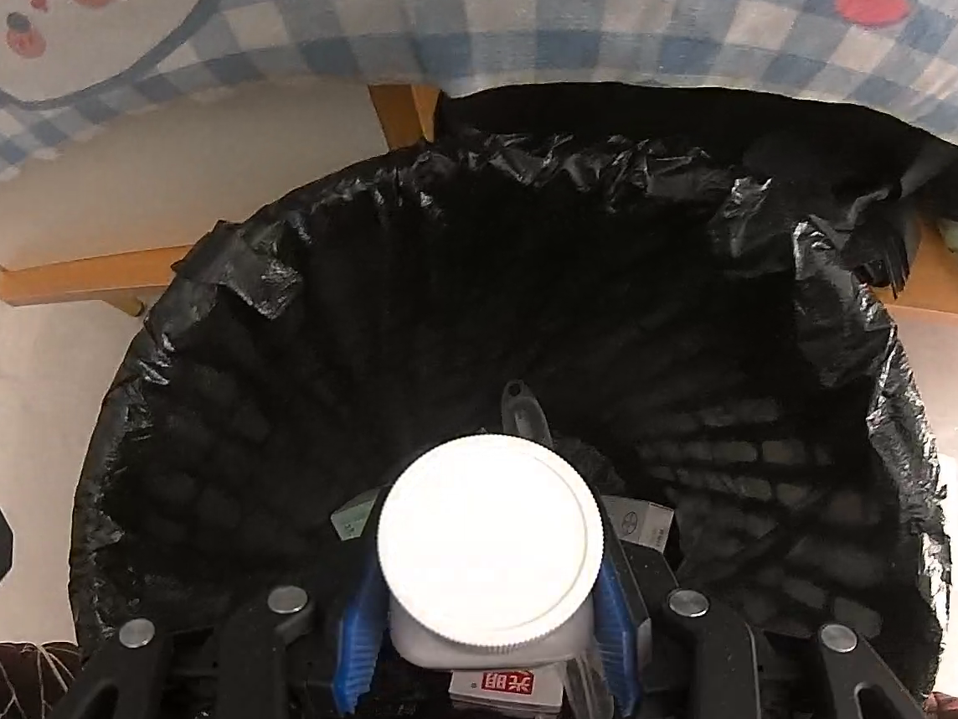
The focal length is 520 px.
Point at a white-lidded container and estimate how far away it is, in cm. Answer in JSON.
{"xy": [487, 528], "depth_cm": 8.0}
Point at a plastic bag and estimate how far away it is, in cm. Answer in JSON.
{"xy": [701, 354], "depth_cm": 19.2}
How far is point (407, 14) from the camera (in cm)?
9.2
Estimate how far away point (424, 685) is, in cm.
26.6
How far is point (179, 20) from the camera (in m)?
0.086
